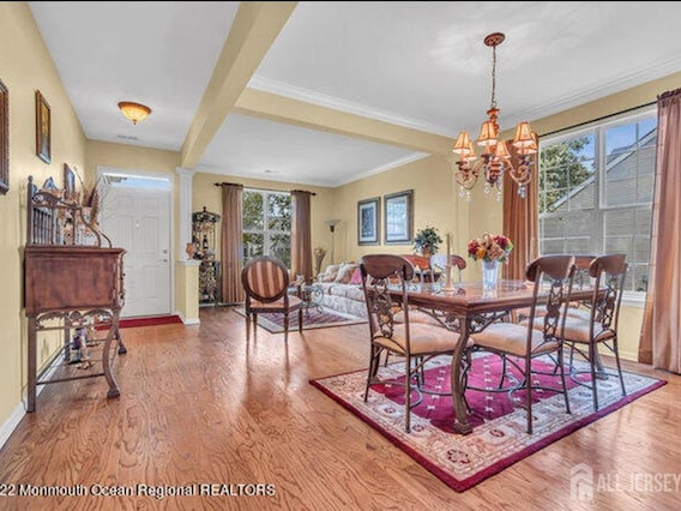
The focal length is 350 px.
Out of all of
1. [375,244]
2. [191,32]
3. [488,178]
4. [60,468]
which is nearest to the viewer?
[191,32]

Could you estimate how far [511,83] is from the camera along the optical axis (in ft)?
10.6

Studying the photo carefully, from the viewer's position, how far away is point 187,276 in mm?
4979

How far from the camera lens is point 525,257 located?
3908 mm

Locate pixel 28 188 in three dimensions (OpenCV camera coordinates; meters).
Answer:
(-2.01, -0.43, 2.33)

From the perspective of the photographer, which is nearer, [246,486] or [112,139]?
[246,486]

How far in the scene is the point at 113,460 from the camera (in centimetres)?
172

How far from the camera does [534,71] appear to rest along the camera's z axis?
2.96 metres

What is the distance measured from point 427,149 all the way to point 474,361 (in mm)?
2603

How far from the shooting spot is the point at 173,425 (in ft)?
6.76

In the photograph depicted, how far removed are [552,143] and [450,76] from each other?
5.24 feet

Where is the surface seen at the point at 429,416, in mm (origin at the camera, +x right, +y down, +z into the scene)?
(536, 965, 2113)

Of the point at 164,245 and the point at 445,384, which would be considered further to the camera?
the point at 164,245

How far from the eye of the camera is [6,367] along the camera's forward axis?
78.8 inches

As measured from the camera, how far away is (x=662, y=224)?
2.91 m

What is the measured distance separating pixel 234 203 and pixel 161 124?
281cm

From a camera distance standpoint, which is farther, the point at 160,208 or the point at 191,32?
the point at 160,208

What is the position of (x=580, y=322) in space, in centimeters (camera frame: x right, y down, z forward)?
(172, 48, 250)

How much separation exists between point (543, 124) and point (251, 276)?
3.66 meters

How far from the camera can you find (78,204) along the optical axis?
2.67 meters

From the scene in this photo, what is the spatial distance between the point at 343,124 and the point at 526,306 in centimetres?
256

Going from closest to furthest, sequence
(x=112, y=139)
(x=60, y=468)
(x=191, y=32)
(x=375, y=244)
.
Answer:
(x=191, y=32) → (x=60, y=468) → (x=112, y=139) → (x=375, y=244)

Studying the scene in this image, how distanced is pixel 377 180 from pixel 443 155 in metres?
2.33
